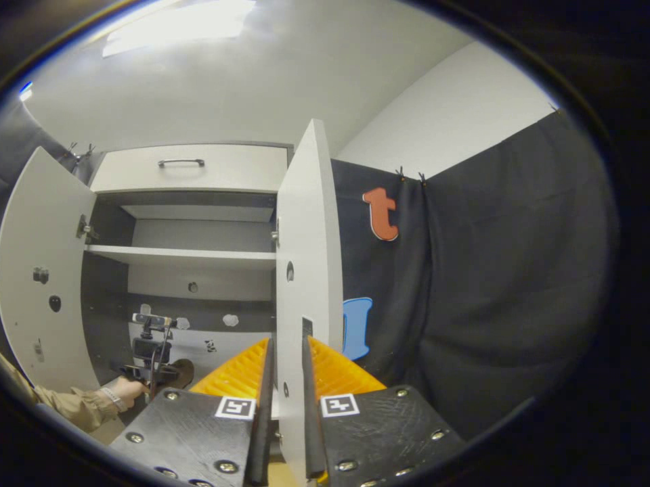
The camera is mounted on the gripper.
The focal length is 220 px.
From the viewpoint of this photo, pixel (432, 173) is 122.0cm away.
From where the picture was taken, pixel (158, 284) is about 54.2cm away.
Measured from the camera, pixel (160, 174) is 37.0cm away.
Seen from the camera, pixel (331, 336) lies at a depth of 17.5cm.
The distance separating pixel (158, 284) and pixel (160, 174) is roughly 41.4cm.
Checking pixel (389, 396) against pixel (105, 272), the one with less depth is pixel (389, 396).
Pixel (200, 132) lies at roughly 165.0cm from the camera.
